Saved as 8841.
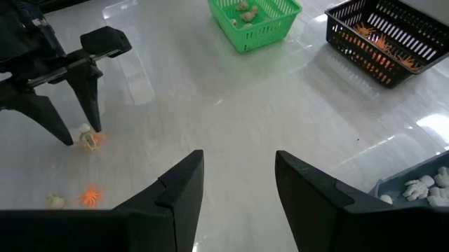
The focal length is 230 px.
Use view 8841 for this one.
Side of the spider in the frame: left.
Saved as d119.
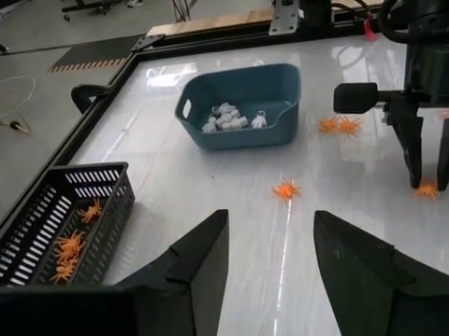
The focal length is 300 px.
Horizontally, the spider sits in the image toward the left.
